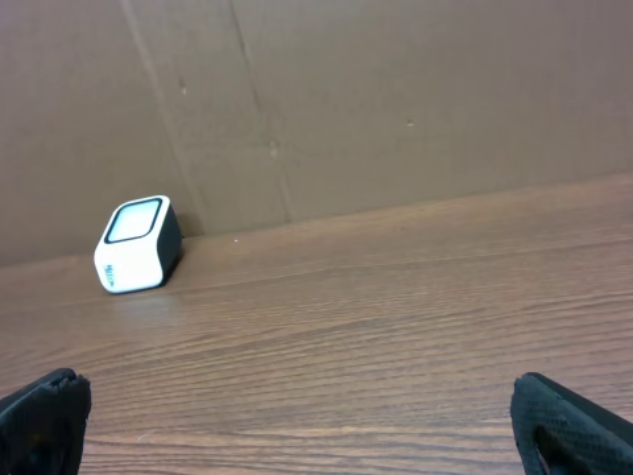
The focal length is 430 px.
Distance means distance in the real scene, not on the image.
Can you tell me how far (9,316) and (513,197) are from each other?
2.316 ft

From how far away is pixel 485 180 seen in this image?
58.8 centimetres

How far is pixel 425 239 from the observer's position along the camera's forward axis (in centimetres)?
51.7

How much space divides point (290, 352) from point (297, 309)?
65 mm

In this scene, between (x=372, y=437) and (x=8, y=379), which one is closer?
(x=372, y=437)

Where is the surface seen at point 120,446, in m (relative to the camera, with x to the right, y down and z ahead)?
(-0.153, 0.164, 0.330)

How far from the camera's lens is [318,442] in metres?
0.297

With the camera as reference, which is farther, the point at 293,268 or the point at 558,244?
the point at 293,268

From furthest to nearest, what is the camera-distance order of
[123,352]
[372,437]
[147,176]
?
[147,176], [123,352], [372,437]

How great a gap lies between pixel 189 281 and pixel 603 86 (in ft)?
1.860

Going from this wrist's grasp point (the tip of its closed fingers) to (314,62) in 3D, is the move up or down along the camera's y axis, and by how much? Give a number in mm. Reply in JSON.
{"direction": "up", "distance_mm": 260}

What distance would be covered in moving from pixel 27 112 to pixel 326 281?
1.788ft

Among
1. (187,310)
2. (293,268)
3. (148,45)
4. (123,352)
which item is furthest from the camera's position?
(148,45)

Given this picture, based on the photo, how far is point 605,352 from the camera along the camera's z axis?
1.017 ft

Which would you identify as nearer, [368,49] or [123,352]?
[123,352]

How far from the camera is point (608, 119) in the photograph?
0.533 meters

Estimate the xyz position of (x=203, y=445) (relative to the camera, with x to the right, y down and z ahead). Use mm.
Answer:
(-84, 154, 315)

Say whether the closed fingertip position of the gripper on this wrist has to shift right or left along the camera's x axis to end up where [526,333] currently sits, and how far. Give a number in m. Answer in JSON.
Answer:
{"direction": "right", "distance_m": 0.170}

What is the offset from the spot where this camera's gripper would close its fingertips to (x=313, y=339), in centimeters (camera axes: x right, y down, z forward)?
(-0.1, 6.0, 30.3)

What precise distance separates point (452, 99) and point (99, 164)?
53.5cm

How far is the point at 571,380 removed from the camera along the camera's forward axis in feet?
0.971

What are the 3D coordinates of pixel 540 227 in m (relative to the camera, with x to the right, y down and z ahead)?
(0.251, -0.011, 0.484)

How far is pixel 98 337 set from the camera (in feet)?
1.587

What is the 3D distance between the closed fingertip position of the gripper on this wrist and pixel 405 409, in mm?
236

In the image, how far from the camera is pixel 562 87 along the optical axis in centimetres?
52.3

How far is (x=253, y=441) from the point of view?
0.309 m

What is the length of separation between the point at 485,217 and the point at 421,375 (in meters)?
0.276
